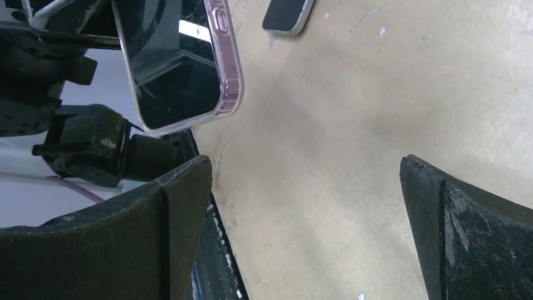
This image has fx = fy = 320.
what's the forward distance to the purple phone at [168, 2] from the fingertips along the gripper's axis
1.7 inches
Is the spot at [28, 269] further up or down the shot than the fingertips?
down
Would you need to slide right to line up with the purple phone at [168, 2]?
nope
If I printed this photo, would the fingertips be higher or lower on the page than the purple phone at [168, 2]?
lower
